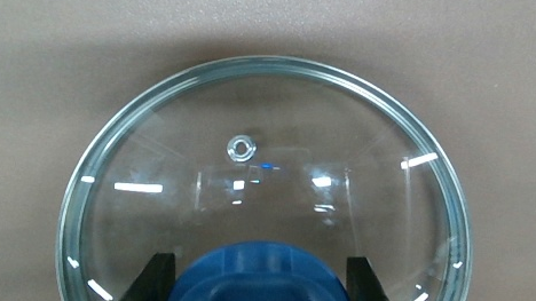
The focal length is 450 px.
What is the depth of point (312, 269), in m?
0.14
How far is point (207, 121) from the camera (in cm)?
18.7
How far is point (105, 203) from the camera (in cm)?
18.9
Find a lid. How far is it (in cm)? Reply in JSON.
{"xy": [258, 148], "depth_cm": 19.1}
